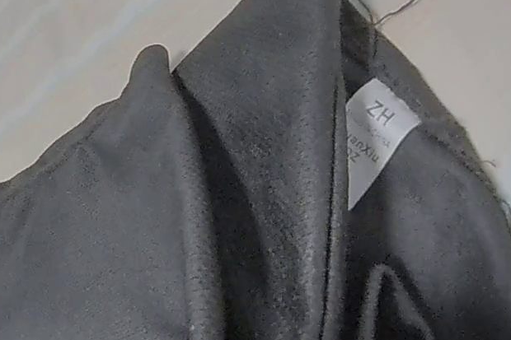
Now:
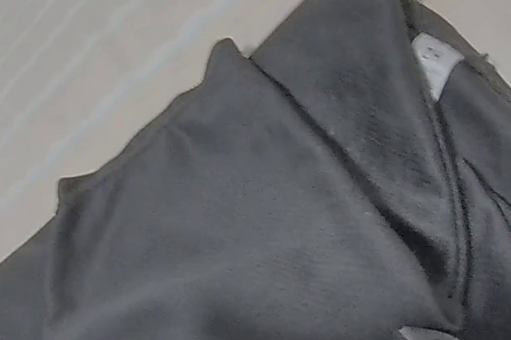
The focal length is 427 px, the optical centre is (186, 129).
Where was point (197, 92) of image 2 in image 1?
[114, 106]
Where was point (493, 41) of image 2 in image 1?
[465, 98]
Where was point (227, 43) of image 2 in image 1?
[155, 50]
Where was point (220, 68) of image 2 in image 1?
[138, 80]
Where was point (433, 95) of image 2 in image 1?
[366, 167]
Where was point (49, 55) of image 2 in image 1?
out of view
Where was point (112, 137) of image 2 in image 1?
[37, 134]
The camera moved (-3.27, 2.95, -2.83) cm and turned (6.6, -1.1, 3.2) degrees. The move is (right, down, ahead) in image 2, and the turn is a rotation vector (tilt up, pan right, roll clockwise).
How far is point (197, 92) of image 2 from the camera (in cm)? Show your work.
In image 1: (114, 106)
Lens distortion: small
With the camera's turn undone = (114, 106) rotated by (-6.6, 1.1, -3.2) degrees = (123, 159)
Shift in x = 123 - 197 = -74 px
Pixels from centre = 123 - 186 = -63 px
Depth = (focal length * move right - pixels from centre * move ahead) / shift = (427 * (-3.27) - (-63) * (-2.83)) / (-74) = (-1396.29 - 178.29) / (-74) = -1574.58 / (-74) = 21.3 cm
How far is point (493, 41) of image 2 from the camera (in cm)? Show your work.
In image 1: (465, 98)
Lens distortion: too large to triangulate
Depth ≈ 12.5 cm
